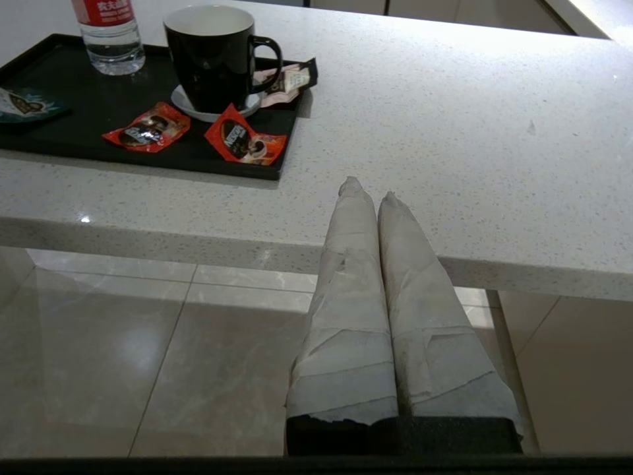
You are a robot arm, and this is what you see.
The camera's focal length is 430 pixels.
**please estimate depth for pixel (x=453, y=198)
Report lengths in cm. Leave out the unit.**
39.2

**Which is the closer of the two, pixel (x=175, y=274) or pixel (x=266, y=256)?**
pixel (x=266, y=256)

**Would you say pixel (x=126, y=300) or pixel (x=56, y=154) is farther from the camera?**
pixel (x=126, y=300)

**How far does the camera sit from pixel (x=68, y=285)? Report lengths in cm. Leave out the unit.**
129.9

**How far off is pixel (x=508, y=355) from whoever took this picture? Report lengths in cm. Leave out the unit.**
118.8

